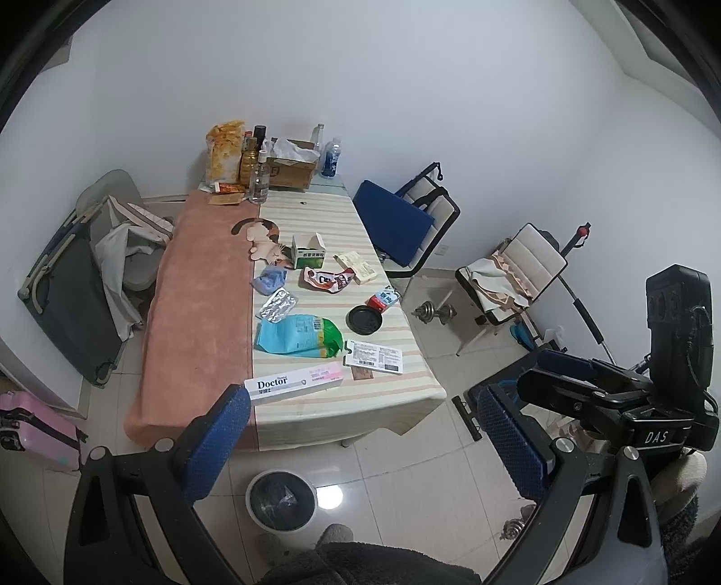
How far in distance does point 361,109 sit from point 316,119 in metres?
0.212

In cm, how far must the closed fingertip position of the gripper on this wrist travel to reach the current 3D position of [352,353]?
54.1

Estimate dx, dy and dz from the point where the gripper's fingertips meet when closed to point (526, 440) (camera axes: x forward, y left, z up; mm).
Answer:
(-57, -55, -11)

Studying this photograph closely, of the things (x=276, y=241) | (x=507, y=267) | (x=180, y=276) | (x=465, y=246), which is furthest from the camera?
(x=465, y=246)

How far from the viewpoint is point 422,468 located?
1188 mm

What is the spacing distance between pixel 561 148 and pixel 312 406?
2130 millimetres

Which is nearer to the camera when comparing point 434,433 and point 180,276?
point 180,276

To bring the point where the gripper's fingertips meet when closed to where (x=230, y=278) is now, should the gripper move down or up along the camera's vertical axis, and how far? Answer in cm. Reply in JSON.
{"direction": "up", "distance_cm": 11.1}

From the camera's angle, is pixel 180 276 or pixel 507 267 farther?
pixel 507 267

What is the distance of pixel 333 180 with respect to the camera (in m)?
1.266

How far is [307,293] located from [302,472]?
0.814 metres

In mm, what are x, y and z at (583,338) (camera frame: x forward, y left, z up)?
(1644, -1717, -256)

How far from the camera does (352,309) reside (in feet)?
2.454

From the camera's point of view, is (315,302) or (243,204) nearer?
(315,302)

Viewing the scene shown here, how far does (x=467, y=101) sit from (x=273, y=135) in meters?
0.992

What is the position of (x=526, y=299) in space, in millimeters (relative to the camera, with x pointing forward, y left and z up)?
(1530, -1028, 37)

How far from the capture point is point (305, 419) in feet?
1.748

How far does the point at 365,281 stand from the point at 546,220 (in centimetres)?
192.6

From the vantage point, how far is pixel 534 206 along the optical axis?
1.752m

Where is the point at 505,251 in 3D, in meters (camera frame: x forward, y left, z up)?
(1.674, -0.964, 0.365)

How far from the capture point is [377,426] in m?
0.725

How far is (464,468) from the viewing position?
123.9cm

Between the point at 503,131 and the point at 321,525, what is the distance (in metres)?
2.203

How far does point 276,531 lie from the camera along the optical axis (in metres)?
0.653

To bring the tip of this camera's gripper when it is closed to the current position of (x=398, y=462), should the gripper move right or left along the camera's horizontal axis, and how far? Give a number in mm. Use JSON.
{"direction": "right", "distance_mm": 174}

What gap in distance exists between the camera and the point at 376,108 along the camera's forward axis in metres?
1.060

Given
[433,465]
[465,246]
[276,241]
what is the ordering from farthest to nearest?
1. [465,246]
2. [433,465]
3. [276,241]
